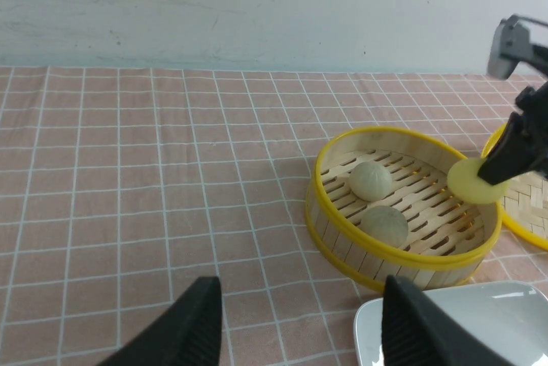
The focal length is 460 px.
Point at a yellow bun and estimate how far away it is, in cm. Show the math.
Location: (470, 188)
Opposite edges: (454, 164), (496, 200)
Apparent size = √((496 − 454)² + (200 − 164)²) = 55 px
Real size ≈ 6.0 cm
Depth = focal length × real size ÷ apparent size = 460 × 6.0 ÷ 55 = 50.2 cm
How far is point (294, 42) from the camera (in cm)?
77.5
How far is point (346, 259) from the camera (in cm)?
49.7
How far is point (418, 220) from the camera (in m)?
0.555
